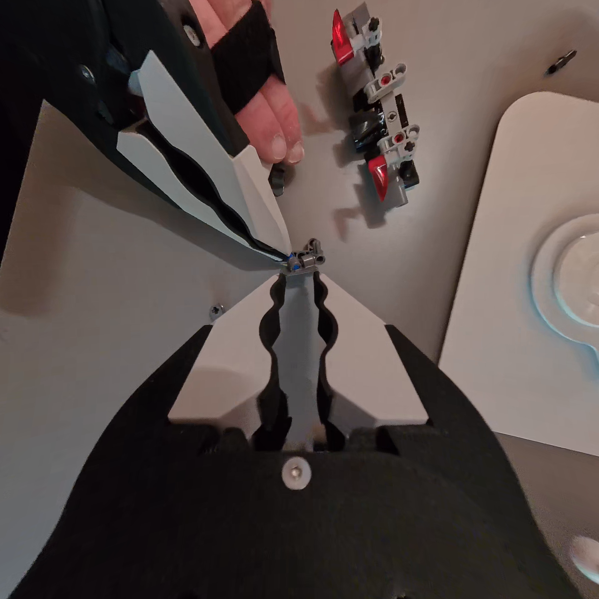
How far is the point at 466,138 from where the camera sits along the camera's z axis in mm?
170

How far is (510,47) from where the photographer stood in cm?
16.9

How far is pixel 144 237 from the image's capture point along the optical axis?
0.564ft

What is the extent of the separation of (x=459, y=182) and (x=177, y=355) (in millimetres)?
199

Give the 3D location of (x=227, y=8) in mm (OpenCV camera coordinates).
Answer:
(-29, -116, 100)

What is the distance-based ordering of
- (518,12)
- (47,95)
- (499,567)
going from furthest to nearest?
(518,12) → (47,95) → (499,567)

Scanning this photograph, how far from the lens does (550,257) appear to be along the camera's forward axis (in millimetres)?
163

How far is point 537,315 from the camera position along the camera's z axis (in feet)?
0.551

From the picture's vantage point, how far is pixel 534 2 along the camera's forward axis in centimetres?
16.8

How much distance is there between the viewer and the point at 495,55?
0.554 feet

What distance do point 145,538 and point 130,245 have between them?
6.93 inches

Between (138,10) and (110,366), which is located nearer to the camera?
(138,10)

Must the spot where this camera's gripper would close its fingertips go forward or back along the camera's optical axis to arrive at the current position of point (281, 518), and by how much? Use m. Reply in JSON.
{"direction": "back", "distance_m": 0.109}

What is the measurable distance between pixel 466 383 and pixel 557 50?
0.759 feet

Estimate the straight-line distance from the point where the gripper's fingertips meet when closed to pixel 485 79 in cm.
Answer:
18.4

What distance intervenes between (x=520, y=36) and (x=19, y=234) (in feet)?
1.193

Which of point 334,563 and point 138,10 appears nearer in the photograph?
point 334,563

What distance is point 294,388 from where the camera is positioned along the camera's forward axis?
0.173 meters

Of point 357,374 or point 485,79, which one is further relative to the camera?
point 485,79

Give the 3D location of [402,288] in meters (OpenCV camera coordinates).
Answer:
(0.071, -0.008, 0.172)

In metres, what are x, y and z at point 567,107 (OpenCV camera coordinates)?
(0.177, -0.127, 0.166)

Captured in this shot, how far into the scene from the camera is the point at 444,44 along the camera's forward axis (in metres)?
0.169

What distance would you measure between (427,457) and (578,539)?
0.078 metres

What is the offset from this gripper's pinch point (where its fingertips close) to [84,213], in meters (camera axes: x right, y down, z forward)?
(-0.147, -0.044, 0.019)

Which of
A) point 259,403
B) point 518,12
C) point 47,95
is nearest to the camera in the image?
point 259,403

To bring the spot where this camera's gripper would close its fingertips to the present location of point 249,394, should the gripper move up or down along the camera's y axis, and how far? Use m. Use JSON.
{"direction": "down", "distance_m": 0.041}

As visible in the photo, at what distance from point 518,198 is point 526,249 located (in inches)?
1.34
